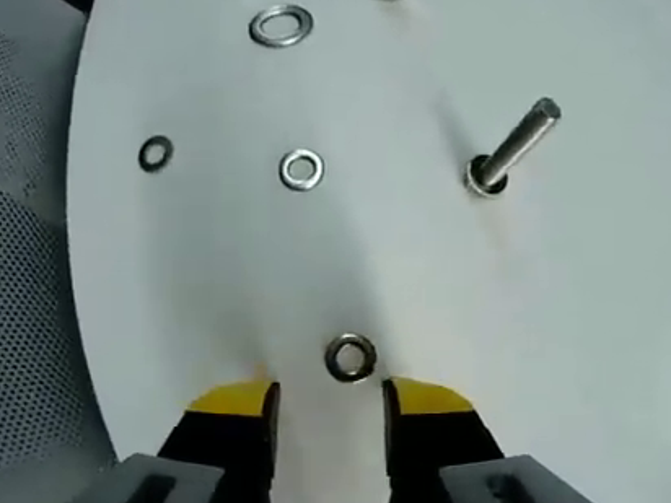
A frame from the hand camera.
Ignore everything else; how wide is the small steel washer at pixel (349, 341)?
2.0 centimetres
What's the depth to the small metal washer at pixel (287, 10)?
17.5 centimetres
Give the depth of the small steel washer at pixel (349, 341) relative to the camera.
12.9 centimetres
